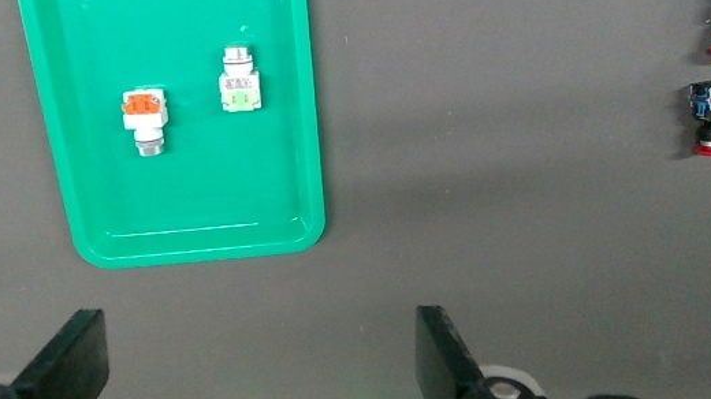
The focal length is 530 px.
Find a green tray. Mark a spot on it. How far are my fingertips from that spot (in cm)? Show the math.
Where the fingertips would meet: pixel (263, 342), depth ≈ 16.4 cm
Green tray: pixel (130, 10), depth ≈ 51.3 cm
Forward = object depth − fingertip depth = 51.3 − 16.4 = 34.9 cm
Right of the fingertips ≈ -15.1 cm
Down from the fingertips ≈ -19.1 cm
Total distance = √(forward² + right² + down²) = √(34.9² + (-15.1)² + (-19.1)²) = 42.6 cm
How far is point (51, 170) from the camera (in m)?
0.557
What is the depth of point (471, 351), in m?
0.629
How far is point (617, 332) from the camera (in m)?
0.625
